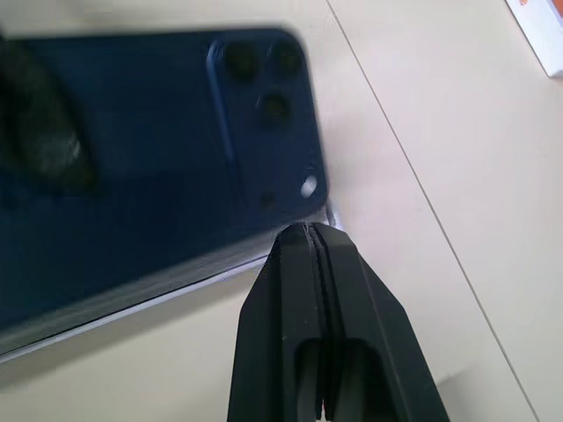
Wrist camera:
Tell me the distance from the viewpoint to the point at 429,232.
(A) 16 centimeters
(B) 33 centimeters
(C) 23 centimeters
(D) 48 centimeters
C
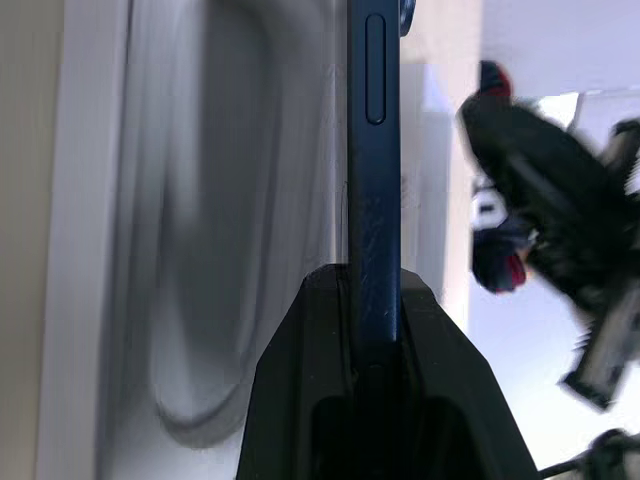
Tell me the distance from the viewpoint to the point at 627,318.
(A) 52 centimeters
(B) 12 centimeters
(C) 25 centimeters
B
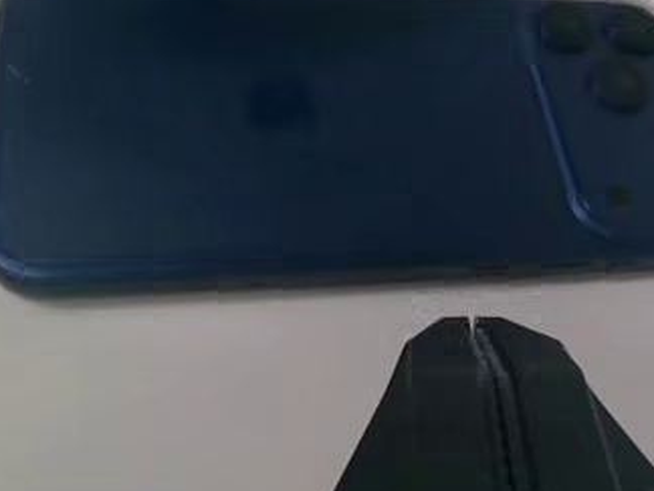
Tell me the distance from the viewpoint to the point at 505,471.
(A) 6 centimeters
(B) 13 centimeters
A
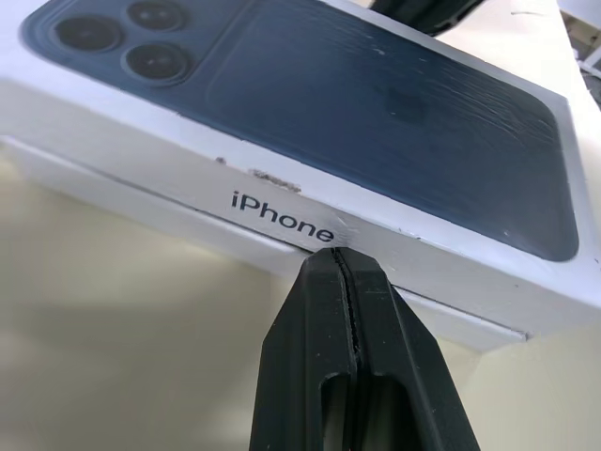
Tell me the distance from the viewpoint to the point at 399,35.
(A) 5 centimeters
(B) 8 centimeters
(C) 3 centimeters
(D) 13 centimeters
D
